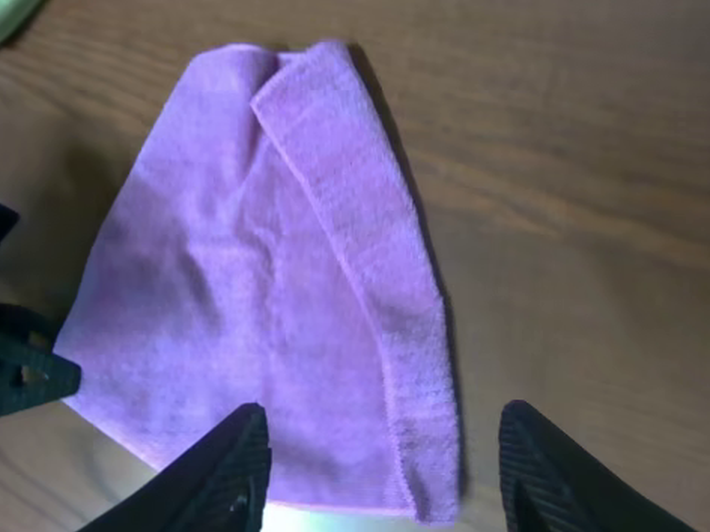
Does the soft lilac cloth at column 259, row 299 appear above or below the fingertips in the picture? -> above
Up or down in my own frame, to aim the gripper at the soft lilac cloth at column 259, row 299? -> down
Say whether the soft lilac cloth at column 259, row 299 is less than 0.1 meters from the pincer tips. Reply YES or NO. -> NO
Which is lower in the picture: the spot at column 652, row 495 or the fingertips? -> the spot at column 652, row 495
